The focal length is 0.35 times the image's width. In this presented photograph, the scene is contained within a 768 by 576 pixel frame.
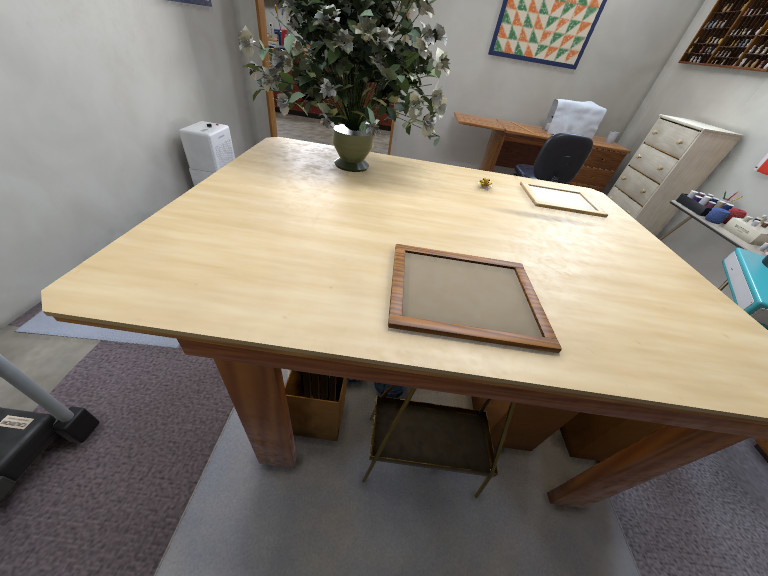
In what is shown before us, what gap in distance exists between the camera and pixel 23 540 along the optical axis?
89.5 centimetres

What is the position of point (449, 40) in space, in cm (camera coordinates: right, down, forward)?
(63.2, -238.7, 280.6)

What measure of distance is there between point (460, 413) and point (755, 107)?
3005 millimetres

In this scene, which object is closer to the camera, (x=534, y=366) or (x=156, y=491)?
(x=534, y=366)

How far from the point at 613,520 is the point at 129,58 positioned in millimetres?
3499

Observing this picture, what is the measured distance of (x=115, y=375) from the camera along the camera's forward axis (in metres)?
1.309

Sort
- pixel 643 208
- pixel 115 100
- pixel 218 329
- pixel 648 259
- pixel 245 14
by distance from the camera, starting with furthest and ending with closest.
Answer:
pixel 245 14
pixel 643 208
pixel 115 100
pixel 648 259
pixel 218 329

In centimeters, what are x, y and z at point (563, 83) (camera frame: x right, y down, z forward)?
(182.0, -207.3, 295.0)

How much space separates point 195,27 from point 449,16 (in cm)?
219.3

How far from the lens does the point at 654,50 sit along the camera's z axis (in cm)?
273.4

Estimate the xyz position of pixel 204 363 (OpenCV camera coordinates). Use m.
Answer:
(-0.868, 0.365, 1.408)

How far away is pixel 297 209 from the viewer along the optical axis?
908 millimetres

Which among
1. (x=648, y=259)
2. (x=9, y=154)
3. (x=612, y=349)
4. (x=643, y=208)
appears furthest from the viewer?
(x=643, y=208)

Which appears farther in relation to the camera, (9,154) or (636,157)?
(636,157)

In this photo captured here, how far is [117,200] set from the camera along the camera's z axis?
1896mm

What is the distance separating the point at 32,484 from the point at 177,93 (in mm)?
2551

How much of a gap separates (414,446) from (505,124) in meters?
3.164

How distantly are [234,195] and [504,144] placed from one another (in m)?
3.264

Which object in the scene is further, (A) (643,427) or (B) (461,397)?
(B) (461,397)

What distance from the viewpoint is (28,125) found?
4.546 feet

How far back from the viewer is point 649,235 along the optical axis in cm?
111.3

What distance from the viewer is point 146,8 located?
6.210 ft

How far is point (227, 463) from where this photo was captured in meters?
1.109
